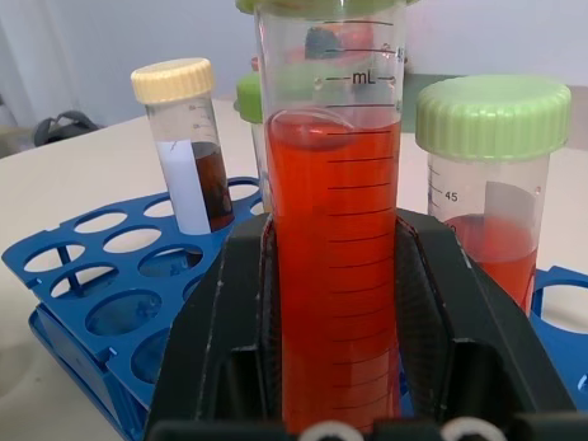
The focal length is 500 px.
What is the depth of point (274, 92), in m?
0.09
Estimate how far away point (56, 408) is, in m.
0.21
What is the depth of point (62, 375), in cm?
22.4
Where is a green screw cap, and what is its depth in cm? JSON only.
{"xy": [476, 117], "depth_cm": 10.0}
